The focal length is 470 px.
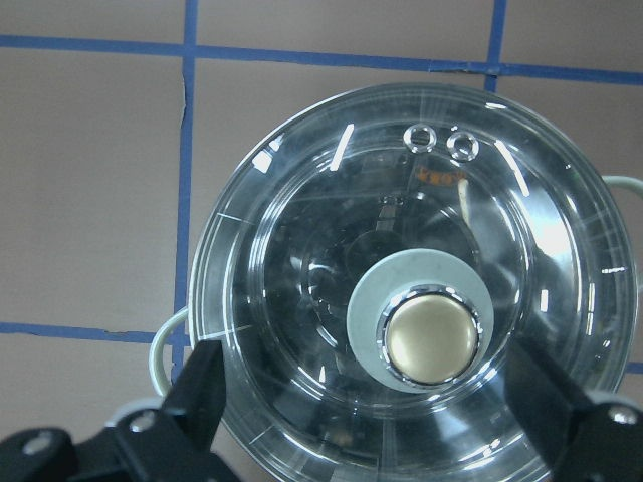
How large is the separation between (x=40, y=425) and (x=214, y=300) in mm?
266

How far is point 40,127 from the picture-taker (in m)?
0.38

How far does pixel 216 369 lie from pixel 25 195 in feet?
1.11

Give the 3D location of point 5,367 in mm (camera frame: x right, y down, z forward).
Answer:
(-276, 109, 398)

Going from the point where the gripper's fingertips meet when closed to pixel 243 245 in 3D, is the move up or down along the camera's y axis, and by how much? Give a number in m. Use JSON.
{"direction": "up", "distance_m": 0.035}

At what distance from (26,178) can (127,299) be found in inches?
5.04

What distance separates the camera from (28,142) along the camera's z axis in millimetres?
380

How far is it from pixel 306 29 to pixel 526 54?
17.3 centimetres

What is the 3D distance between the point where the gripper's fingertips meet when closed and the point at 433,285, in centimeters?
5.2

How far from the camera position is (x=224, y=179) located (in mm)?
380

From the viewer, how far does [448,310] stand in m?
0.19

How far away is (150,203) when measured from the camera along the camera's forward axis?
38.3cm

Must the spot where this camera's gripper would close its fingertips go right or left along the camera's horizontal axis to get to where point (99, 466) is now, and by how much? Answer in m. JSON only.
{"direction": "left", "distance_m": 0.058}

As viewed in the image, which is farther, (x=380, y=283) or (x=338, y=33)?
(x=338, y=33)

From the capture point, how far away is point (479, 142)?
258 mm

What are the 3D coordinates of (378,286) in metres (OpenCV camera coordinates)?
(0.022, 0.022, 0.216)

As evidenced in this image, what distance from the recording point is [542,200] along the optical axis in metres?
0.26

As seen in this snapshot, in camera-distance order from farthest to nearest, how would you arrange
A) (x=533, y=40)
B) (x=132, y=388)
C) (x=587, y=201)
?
(x=132, y=388), (x=533, y=40), (x=587, y=201)

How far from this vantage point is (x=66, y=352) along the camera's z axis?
39.7cm

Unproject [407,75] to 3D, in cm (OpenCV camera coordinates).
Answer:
(6.1, -12.9, 37.1)

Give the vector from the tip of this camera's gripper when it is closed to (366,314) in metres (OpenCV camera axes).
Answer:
(0.005, -0.004, 0.056)

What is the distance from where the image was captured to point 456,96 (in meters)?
0.24

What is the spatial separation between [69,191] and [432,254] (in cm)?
31.3

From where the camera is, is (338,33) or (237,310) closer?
(237,310)

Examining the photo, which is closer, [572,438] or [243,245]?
[572,438]

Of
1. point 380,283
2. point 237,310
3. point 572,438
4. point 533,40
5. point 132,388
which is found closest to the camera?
point 572,438

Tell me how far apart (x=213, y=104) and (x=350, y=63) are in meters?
0.11
